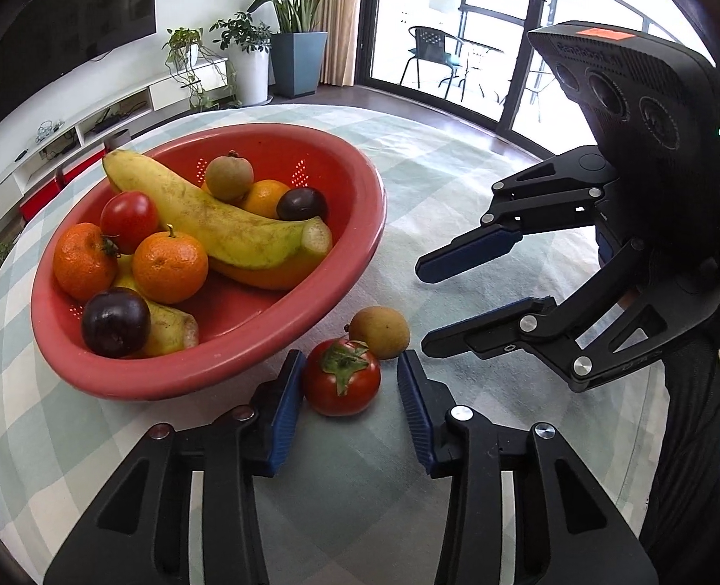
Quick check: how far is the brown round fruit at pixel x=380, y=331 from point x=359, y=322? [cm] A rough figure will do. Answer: ~1 cm
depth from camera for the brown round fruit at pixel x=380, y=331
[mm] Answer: ~123 mm
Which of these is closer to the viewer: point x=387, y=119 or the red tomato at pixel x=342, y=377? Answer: the red tomato at pixel x=342, y=377
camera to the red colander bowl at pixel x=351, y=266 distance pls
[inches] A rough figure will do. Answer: ~4 in
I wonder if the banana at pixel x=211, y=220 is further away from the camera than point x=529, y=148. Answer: no
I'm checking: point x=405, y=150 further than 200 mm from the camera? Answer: yes
